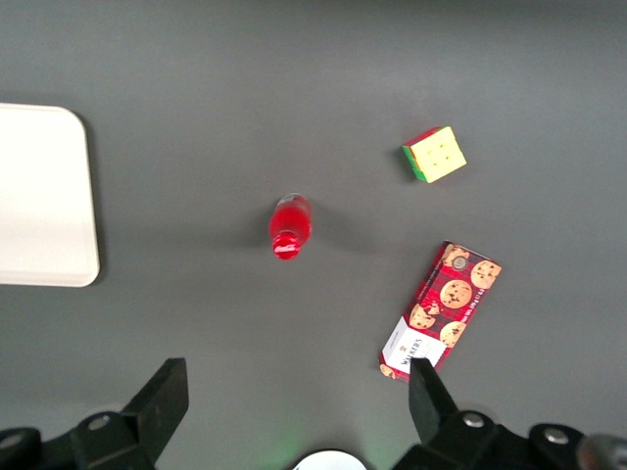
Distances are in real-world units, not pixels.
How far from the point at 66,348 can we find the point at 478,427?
72.2cm

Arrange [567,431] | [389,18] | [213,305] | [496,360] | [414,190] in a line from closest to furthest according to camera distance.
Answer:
1. [567,431]
2. [389,18]
3. [414,190]
4. [213,305]
5. [496,360]

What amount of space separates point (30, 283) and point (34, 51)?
0.344 meters

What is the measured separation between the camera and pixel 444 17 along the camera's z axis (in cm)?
50.6

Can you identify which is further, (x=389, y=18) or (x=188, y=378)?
(x=188, y=378)

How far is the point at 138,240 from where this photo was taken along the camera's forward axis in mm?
580

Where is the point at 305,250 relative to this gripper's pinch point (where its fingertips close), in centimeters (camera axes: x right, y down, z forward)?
(-1.0, -3.0, 43.5)

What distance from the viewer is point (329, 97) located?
53.0cm

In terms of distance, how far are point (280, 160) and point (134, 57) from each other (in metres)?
0.240

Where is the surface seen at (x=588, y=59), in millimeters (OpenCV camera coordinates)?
(379, -247, 525)

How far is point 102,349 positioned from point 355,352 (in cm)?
42.6

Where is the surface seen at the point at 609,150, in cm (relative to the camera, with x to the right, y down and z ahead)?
(43.7, -12.8, 56.0)

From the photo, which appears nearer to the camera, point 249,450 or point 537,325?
point 537,325

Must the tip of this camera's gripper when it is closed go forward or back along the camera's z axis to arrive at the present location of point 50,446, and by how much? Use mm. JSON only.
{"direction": "back", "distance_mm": 55}

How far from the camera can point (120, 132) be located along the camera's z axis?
536 millimetres

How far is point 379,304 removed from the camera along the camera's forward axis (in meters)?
0.619

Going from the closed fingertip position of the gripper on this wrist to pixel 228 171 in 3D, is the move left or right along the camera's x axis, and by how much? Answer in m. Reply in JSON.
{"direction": "left", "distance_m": 0.122}

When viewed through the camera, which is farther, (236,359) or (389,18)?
(236,359)

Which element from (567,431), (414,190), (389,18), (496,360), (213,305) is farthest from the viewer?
(496,360)

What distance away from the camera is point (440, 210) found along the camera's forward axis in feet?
1.896

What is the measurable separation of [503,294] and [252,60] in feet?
1.739

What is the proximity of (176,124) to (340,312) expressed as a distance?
38.1cm

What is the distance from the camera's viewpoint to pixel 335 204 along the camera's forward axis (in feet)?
1.875

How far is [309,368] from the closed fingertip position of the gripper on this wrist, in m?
0.524

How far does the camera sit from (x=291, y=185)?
562mm

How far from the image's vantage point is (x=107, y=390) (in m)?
0.650

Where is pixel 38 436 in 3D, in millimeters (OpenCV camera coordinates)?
(-79, 57, 106)
